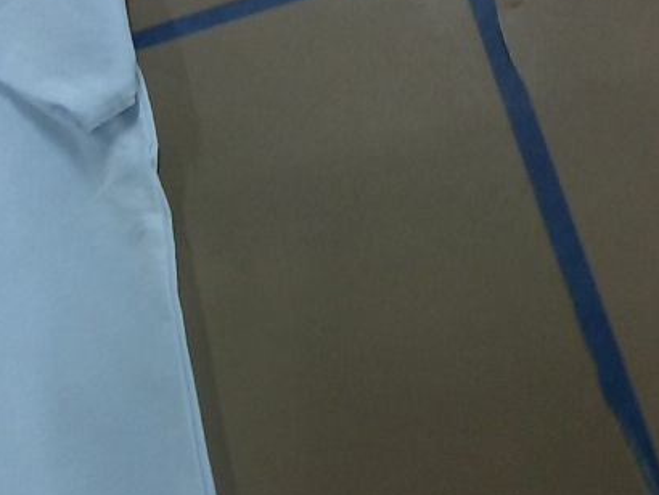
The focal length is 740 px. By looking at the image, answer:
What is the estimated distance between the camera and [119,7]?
0.330 meters

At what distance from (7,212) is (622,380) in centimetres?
25.1

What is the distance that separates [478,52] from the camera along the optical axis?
0.969 feet

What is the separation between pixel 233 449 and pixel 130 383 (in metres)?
0.048

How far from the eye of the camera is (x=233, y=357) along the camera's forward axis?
0.283m

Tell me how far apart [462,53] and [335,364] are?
13.2 centimetres

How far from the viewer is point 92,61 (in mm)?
325

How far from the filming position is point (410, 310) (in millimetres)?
276

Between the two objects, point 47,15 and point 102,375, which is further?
point 47,15

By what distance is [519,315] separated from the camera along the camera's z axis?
0.270 meters

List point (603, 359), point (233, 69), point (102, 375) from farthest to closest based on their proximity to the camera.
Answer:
point (233, 69)
point (102, 375)
point (603, 359)

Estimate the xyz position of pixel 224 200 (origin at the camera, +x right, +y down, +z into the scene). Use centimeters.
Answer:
(-4.3, -1.9, 29.9)

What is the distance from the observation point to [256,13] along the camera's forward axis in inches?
12.48

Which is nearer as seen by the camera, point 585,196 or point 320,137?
point 585,196

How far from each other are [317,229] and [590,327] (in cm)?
10.3

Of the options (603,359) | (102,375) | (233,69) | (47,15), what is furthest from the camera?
(47,15)

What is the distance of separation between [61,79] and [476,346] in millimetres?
212

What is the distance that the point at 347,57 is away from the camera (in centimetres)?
30.5

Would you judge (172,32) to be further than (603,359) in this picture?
Yes

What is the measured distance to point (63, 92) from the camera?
32.4cm

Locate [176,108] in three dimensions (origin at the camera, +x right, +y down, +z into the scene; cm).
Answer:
(-6.6, -6.0, 31.3)

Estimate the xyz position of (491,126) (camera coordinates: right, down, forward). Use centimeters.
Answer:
(6.2, -4.7, 28.8)
